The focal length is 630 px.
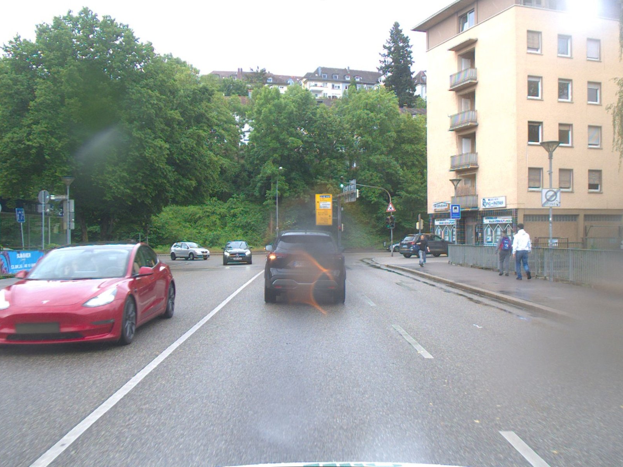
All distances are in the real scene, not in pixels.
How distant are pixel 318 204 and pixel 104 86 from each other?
1505 inches

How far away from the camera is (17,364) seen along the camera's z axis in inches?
320

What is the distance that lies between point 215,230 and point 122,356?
7050cm

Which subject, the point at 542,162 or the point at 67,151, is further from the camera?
the point at 542,162

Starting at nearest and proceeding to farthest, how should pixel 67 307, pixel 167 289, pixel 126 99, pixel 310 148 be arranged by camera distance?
1. pixel 67 307
2. pixel 167 289
3. pixel 126 99
4. pixel 310 148

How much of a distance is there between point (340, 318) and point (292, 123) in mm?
67213

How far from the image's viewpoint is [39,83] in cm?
3652

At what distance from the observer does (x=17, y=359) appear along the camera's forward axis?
814cm

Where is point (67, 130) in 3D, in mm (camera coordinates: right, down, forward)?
(-14396, -5764, 37290)

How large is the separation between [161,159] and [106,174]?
334 cm

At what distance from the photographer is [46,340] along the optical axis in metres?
8.47

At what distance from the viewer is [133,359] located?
767 centimetres

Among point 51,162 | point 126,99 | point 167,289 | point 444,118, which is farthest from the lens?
point 444,118

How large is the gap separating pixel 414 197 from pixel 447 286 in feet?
194

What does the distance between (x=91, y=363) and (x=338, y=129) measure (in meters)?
71.2

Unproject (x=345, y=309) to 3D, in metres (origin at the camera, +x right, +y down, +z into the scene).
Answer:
(0.70, 1.49, 12.90)

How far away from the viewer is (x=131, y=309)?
8.92m

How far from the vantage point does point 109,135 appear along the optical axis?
3834 cm

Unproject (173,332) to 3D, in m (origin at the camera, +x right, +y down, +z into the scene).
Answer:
(-2.18, 1.49, 9.99)

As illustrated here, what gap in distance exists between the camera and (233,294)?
1602cm

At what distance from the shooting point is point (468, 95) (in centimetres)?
4694

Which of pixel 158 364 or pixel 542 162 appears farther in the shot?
pixel 542 162

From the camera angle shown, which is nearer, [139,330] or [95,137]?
[139,330]
